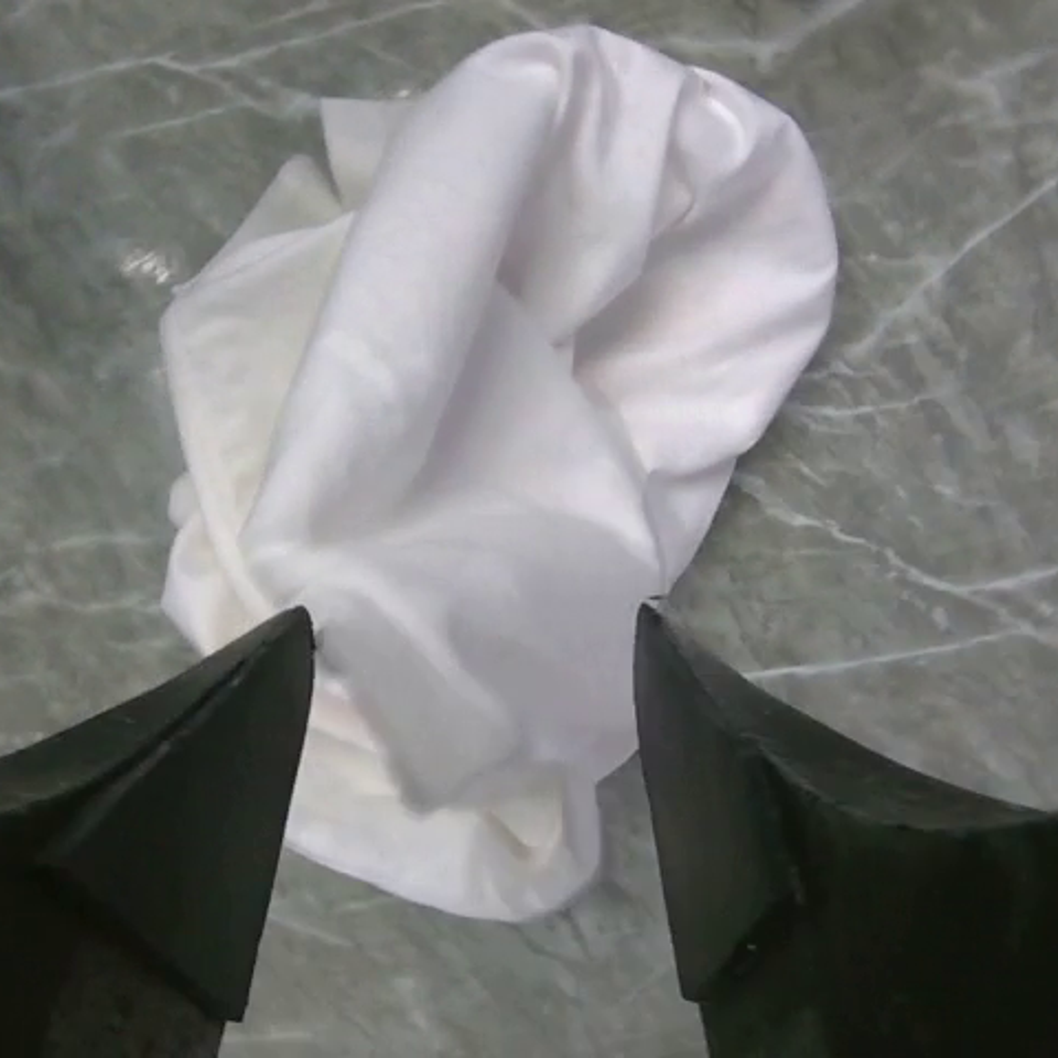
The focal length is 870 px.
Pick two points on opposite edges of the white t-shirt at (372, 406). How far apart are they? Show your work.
Actual size: about 20.4 cm
Endpoints: (163, 317), (696, 545)
Size in the image = sqrt((696 - 163)^2 + (545 - 317)^2) = 580 px
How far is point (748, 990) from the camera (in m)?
0.08
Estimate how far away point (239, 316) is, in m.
0.30
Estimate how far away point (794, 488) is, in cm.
34.2
